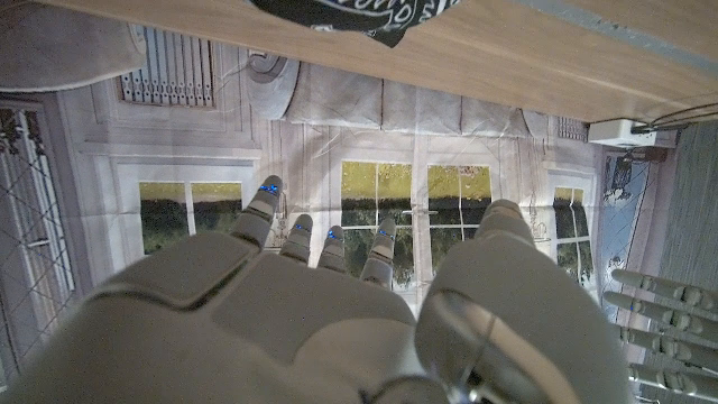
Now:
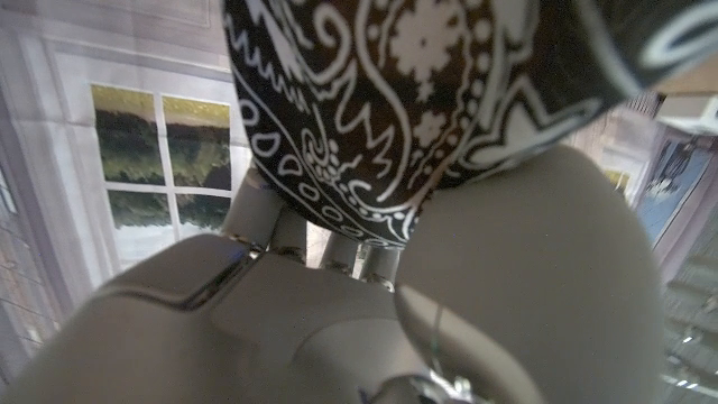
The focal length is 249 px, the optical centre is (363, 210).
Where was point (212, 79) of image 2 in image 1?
[227, 165]
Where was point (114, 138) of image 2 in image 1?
[154, 220]
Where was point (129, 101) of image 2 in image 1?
[166, 190]
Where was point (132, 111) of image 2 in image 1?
[168, 197]
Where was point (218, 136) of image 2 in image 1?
[232, 207]
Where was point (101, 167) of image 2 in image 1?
[142, 244]
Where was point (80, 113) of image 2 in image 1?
[130, 205]
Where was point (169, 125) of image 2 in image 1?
[196, 203]
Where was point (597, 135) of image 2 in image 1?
[539, 162]
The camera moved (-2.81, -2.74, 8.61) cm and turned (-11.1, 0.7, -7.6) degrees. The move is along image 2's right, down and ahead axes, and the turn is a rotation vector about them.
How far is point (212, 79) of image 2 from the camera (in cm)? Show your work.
Same point in image 1: (227, 165)
Lens distortion: small, but non-square pixels can throw off triangulation
Depth ≈ 34.7 cm
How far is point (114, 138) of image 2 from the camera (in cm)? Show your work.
Same point in image 1: (154, 220)
Lens distortion: small
Corrected for the turn = (154, 220) rotated by (11.1, -0.7, 7.6) degrees = (148, 142)
Shift in x = 148 − 114 = 34 px
Pixels from centre = 148 − 363 = -215 px
Depth = (focal length × move right − pixels from centre × move ahead) / shift = (249 × (-2.81) − (-215) × 8.61) / 34 = (-699.69 − (-1851.15)) / 34 = 1151.46 / 34 = 33.9 cm
